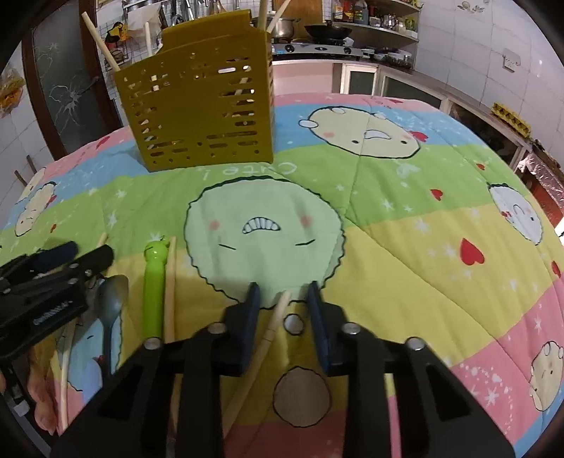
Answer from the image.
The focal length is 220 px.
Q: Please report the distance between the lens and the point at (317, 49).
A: ~91 cm
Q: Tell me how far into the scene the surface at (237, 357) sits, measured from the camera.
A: ~7 cm
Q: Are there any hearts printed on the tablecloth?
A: Yes, small red hearts are scattered across the tablecloth.
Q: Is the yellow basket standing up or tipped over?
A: Standing upright
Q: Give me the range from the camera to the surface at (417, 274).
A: ~12 cm
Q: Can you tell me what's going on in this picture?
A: A black gripper hovers over a table with a colorful cartoon-print cloth, where chopsticks and other utensils lie near a yellow perforated basket, with a kitchen counter in the background.
